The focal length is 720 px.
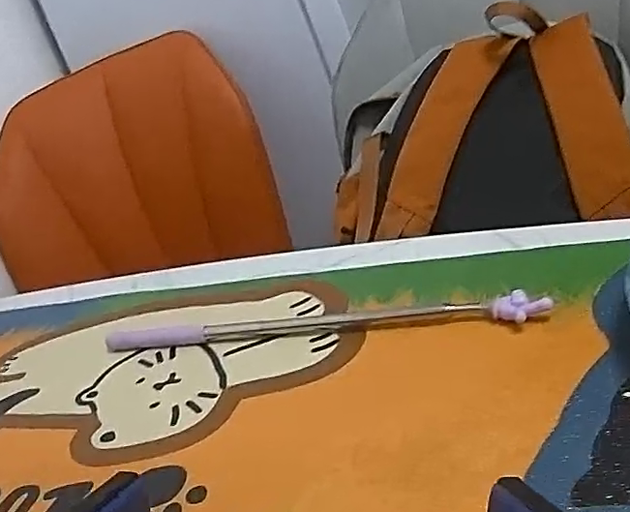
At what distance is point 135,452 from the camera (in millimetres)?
386

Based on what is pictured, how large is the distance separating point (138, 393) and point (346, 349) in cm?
14.0

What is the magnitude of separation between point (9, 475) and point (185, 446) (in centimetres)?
13.0

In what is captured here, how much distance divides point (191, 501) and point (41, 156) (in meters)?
0.932

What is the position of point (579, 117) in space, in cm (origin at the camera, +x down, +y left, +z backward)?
(-13.1, -24.3, -63.0)

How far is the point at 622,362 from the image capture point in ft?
1.027

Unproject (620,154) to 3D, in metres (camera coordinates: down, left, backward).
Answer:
(-0.095, -0.273, -0.605)

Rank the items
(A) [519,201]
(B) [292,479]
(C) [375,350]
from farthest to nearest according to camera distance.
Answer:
(A) [519,201] > (C) [375,350] > (B) [292,479]

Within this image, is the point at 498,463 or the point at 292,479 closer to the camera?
the point at 498,463

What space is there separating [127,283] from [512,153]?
376 mm

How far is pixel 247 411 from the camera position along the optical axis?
0.386m

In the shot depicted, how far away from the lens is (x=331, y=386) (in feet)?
1.243

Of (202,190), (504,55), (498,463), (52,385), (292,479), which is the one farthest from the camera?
(202,190)

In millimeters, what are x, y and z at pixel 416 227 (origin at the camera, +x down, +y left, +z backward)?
(-28, -98, -698)

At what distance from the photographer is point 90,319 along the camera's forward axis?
0.579 meters

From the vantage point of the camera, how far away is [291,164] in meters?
1.196

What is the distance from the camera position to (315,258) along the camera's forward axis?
0.528m

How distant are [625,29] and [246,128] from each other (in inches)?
22.30

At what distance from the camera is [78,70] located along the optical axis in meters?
1.175

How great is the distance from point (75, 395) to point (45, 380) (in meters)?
0.053

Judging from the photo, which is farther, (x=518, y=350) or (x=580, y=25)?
(x=580, y=25)

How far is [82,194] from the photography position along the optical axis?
1.141 m

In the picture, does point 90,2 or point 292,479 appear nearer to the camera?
point 292,479
